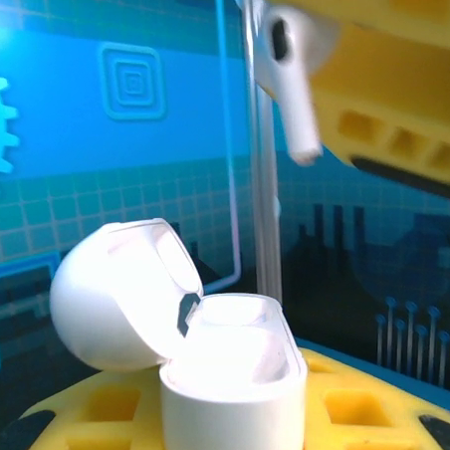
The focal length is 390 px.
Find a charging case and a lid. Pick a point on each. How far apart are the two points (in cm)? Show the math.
Charging case: at (131, 310), depth ≈ 5.7 cm
Lid: at (126, 289), depth ≈ 6.0 cm
Difference across the image ≈ 0.3 cm
Depth difference = 6.0 − 5.7 = 0.3 cm
Straight-line distance = √(difference across the image² + depth difference²) = √(0.3² + 0.3²) = 0.4 cm
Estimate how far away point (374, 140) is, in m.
0.094
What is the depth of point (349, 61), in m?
0.083
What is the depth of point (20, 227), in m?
0.524
